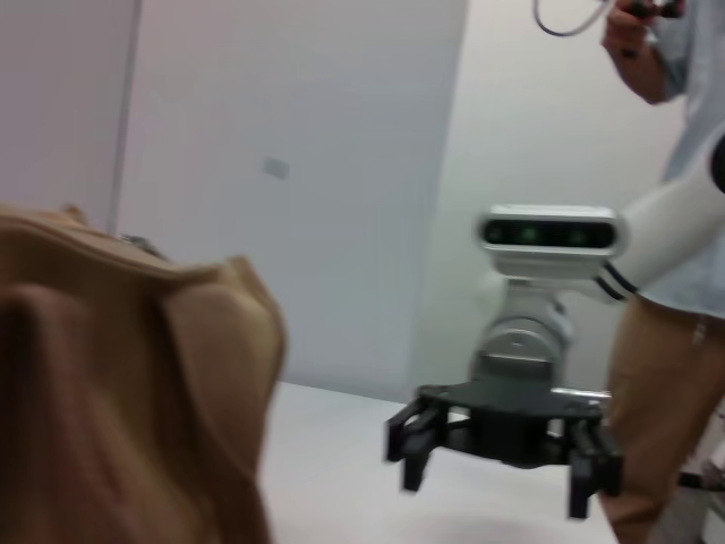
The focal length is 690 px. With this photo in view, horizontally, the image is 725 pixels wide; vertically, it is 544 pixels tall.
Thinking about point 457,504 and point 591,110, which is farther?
point 591,110

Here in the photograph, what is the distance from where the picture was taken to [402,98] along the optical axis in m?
0.881

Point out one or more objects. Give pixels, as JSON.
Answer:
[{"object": "bag", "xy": [126, 387]}]

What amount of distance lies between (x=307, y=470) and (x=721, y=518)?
1.469 meters

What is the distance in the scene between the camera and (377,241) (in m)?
0.913

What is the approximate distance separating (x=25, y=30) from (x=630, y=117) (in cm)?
152.0

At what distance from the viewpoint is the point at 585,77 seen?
1795mm

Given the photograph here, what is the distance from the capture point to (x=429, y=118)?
88.3cm

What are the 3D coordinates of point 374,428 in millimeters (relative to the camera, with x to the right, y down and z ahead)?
(23, 179, 802)

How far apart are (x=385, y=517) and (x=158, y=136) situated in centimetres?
57.6

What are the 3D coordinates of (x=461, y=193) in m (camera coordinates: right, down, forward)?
(0.290, -0.223, 1.877)

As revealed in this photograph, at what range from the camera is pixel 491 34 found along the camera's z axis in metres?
1.801

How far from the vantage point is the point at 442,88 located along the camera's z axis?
87.7 cm

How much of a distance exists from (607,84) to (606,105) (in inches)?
2.12

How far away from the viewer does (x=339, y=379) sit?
948mm

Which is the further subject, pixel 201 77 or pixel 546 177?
pixel 546 177

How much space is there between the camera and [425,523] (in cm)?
58.8

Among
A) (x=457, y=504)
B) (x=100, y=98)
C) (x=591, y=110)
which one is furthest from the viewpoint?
(x=591, y=110)
